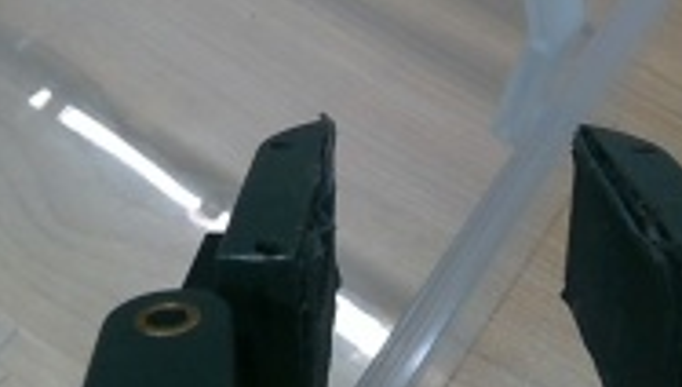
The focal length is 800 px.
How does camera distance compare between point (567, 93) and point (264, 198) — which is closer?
point (264, 198)

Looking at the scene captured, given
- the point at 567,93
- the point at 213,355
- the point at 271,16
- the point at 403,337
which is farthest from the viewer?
the point at 271,16

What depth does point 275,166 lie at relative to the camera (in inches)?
3.64

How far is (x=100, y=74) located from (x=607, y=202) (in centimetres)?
17.8

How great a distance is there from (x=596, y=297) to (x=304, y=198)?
0.119ft

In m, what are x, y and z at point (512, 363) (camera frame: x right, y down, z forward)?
(0.040, 0.039, 0.186)

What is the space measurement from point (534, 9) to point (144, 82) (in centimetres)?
11.6

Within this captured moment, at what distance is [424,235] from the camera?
20.0 cm

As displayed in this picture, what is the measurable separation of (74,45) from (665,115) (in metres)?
0.171

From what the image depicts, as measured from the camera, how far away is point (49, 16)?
0.243 meters

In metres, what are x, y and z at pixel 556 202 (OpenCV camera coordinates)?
(0.056, 0.002, 0.203)

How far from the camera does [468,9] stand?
0.231m

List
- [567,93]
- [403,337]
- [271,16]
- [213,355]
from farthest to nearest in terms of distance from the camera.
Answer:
[271,16]
[567,93]
[403,337]
[213,355]

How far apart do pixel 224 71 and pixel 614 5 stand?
0.117 m

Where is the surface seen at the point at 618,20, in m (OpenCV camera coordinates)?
(0.082, -0.051, 0.226)

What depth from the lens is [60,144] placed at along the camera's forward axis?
0.222 meters

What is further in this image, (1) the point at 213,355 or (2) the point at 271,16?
(2) the point at 271,16

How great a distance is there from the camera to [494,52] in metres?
0.223

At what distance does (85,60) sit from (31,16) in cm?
2.6

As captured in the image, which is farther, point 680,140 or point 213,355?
point 680,140

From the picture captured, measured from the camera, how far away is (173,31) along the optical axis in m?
0.236

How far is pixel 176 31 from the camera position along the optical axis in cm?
23.6

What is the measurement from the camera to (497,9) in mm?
230
